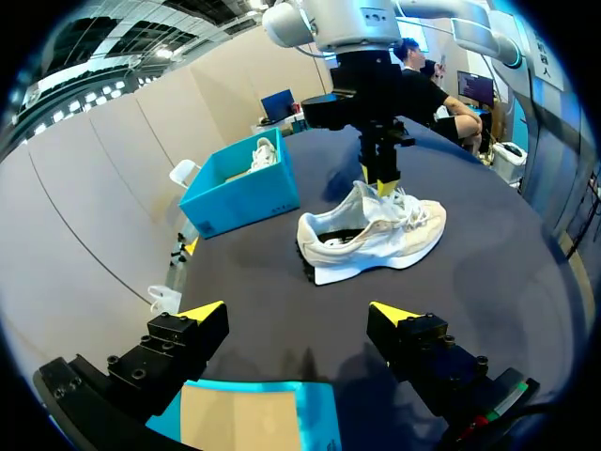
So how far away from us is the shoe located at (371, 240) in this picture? approx. 277 mm
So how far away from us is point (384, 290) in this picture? approx. 298 mm
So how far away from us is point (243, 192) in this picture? approx. 462 mm
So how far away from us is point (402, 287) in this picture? approx. 289 mm
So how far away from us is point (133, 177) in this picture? approx. 1398 mm
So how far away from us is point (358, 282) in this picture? approx. 326 mm
